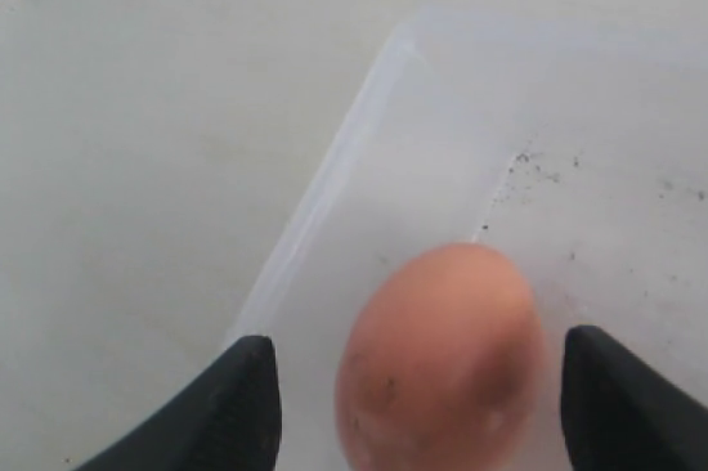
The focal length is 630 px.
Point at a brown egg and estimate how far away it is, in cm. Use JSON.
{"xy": [442, 371], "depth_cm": 12.5}
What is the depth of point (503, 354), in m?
0.126
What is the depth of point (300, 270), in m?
0.219
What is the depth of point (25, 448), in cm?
26.8
